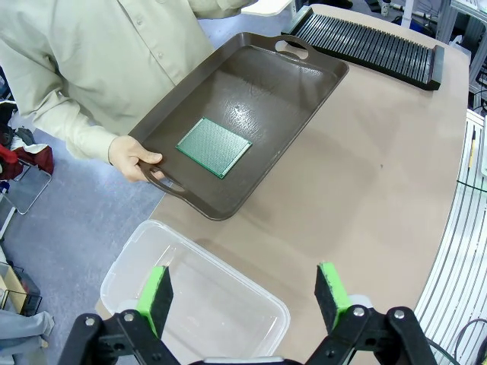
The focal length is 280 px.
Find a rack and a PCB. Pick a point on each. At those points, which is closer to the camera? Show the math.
Rack: pixel (366, 49), depth ≈ 65.7 cm
PCB: pixel (213, 147), depth ≈ 47.1 cm
Depths: 47.1 < 65.7
Answer: PCB
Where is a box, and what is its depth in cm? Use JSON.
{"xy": [190, 303], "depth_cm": 51.7}
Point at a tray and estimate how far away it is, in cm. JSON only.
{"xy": [297, 77], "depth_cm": 49.5}
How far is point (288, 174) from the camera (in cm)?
58.4
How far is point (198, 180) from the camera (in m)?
0.454
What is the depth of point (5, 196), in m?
2.014
